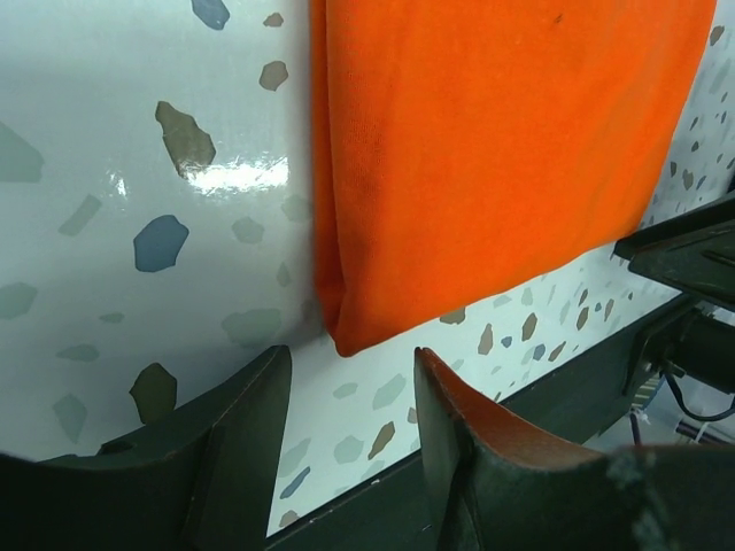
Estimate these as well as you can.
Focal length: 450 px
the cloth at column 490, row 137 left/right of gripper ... right
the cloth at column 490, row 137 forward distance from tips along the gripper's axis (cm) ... 5.5
